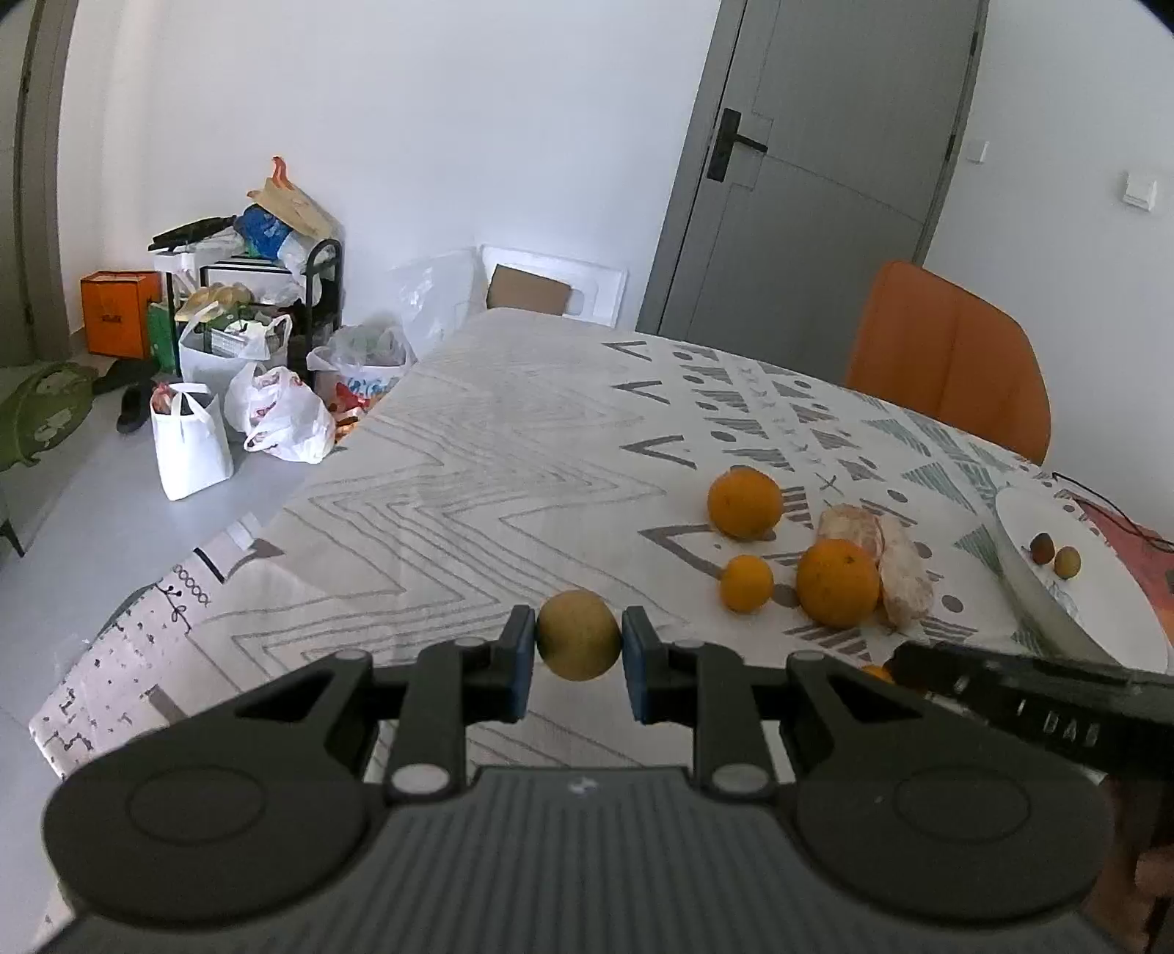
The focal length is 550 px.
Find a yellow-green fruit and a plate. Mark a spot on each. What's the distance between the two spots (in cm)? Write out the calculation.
Yellow-green fruit: at (578, 635), depth: about 14.0 cm
Plate: at (1043, 588), depth: about 23.4 cm
Offset in the image plane: about 27.3 cm
Depth offset = 23.4 - 14.0 = 9.4 cm
Straight-line distance = sqrt(offset in the image plane^2 + depth offset^2) = sqrt(27.3^2 + 9.4^2) = 28.9 cm
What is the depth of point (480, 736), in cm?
15.8
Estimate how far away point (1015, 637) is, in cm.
24.7
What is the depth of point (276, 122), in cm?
126.3
